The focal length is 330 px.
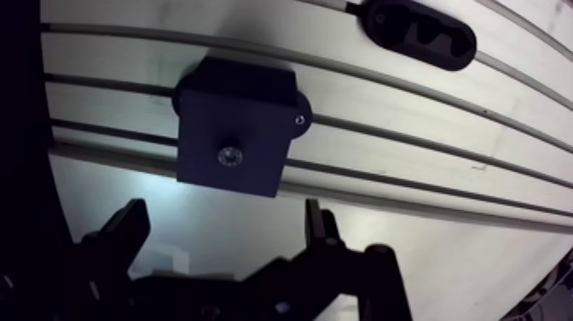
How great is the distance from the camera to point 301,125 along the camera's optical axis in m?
0.273

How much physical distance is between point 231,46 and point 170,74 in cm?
5.6

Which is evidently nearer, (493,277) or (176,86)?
(176,86)

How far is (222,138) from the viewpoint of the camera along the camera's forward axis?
211mm

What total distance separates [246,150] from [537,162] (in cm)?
34.8

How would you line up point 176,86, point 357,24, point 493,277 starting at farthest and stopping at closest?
1. point 493,277
2. point 176,86
3. point 357,24

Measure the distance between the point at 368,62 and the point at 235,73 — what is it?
0.108 meters

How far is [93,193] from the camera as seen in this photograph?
0.312 meters

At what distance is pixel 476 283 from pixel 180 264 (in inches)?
17.58

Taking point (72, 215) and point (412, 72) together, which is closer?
point (412, 72)

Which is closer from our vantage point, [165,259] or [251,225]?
[251,225]

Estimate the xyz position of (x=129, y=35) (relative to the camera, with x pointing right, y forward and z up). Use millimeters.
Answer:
(-128, 234, 112)

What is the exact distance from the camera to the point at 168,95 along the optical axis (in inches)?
10.55

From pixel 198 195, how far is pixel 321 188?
12.3 centimetres

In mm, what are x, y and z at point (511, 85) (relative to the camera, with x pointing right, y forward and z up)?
(224, 256, 82)

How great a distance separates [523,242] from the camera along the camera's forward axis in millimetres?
382

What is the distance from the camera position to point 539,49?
230mm

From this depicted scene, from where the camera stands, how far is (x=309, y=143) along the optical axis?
0.296 m

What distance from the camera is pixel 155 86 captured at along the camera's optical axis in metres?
0.265

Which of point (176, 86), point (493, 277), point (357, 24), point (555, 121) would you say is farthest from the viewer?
point (493, 277)

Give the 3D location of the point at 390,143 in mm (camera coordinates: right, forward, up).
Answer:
(101, 296, 24)

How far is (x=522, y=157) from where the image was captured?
0.306 metres

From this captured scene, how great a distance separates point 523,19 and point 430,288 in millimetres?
384
